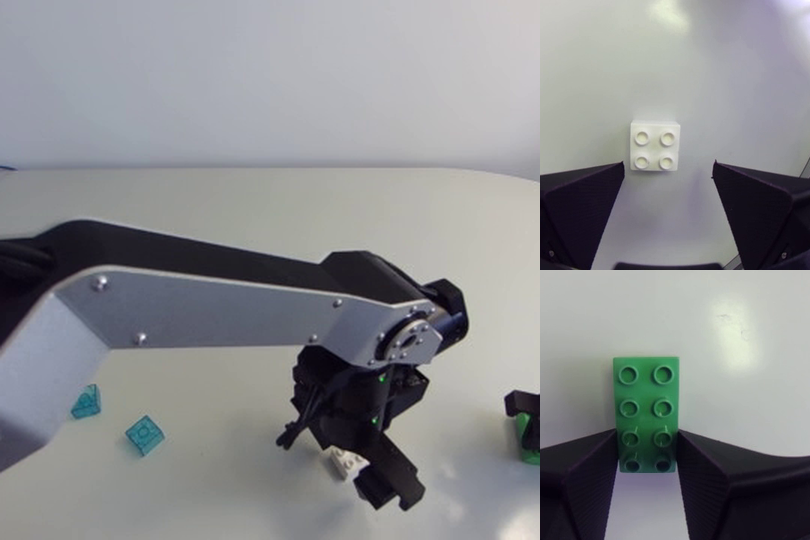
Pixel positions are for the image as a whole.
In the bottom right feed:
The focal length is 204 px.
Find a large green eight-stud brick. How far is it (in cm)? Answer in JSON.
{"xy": [646, 412], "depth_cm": 10.6}
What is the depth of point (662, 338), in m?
0.12
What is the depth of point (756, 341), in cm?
11.7
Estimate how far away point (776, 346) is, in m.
0.12
